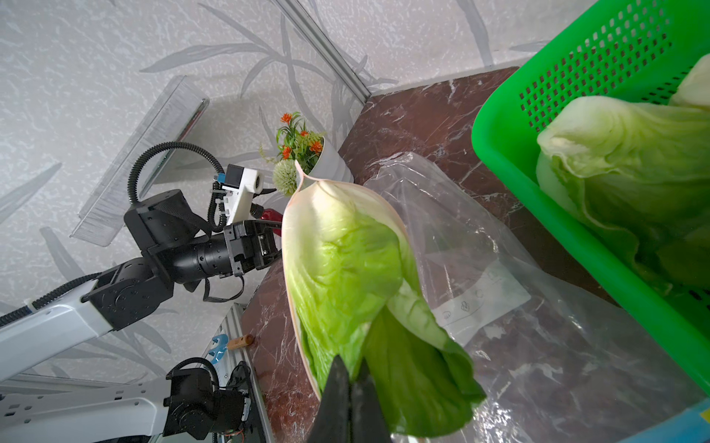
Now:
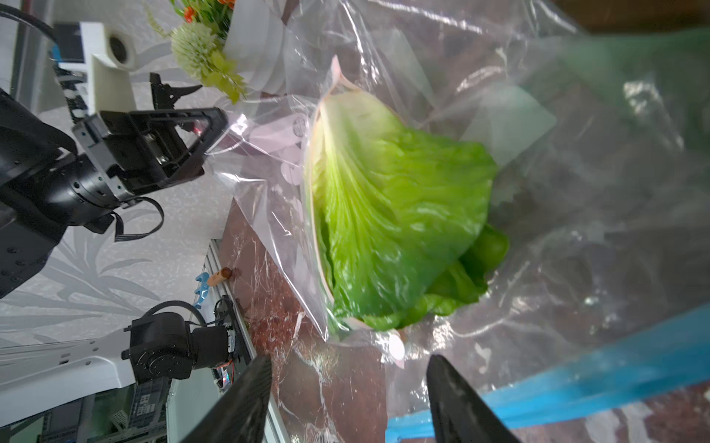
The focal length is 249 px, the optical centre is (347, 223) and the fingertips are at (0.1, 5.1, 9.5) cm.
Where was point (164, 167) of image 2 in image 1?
[264, 257]
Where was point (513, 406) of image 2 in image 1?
out of view
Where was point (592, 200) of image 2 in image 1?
[544, 349]
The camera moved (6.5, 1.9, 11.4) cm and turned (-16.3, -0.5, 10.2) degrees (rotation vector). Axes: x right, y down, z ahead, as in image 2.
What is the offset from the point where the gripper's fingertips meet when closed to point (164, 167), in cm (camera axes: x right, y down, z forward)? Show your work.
Match in image 1: (264, 257)
Lens distortion: small
Without the rotation = (264, 257) rotated by (16.3, 0.5, -10.2) degrees = (268, 200)
Parallax in x = 268 − 164 = 104 px
Pixels from centre = 268 − 347 = -79 px
Depth = (focal length × move right − pixels from centre × move ahead) ÷ parallax = (249 × 6.5 − (-79) × 11.4) ÷ 104 = (1618.5 − (-900.6)) ÷ 104 = 2519.1 ÷ 104 = 24.2 cm
Right of the camera ≈ -17.8 cm
Down from the camera ≈ -5.1 cm
From the fingertips = (right, down, depth) − fingertips = (-17.8, -5.1, 24.2) − (0.1, 5.1, 9.5) = (-17.9, -10.2, 14.7) cm
Is that point where the fingertips would close? no
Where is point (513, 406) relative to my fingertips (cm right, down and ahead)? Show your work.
Match in image 1: out of view, so can't triangulate
Depth ≈ 14.8 cm
Right of the camera ≈ 9.9 cm
Down from the camera ≈ 10.2 cm
From the fingertips = (right, down, depth) − fingertips = (9.9, 10.2, 14.8) − (0.1, 5.1, 9.5) = (9.8, 5.1, 5.3) cm
Is that point where the fingertips would close? no
